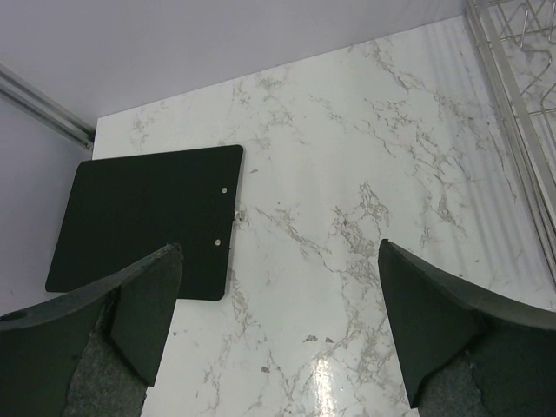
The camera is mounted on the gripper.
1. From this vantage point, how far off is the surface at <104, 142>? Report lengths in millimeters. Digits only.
573
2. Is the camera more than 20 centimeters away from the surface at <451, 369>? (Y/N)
N.
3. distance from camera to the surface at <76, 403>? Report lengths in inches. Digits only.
3
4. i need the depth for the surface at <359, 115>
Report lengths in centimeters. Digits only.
45
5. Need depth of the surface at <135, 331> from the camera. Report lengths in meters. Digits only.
0.10
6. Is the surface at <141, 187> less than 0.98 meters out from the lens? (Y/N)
Y.
